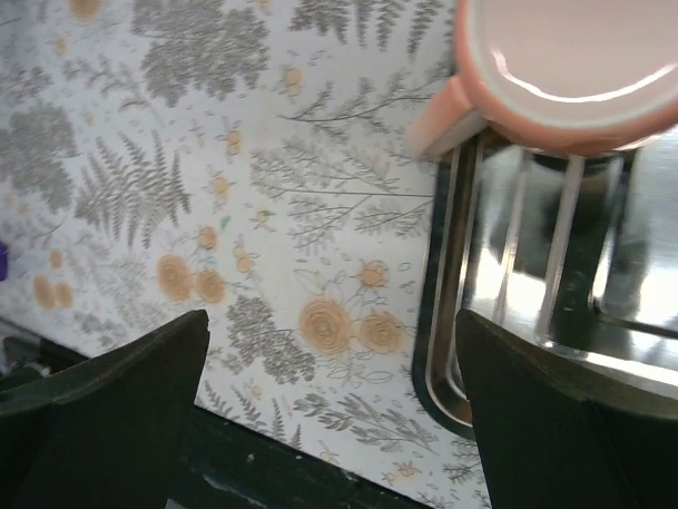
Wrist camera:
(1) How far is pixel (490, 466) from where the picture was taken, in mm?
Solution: Pixel (490, 466) sits about 114 mm away.
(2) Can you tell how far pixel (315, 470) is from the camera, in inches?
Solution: About 13.1 in from the camera.
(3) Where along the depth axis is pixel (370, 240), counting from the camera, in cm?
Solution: Pixel (370, 240) sits about 27.1 cm away.
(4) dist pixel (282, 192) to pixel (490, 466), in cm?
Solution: approx 22.0 cm
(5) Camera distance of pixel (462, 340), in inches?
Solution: 5.5 in or so.
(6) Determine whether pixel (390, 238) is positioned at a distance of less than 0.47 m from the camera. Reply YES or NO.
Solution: YES
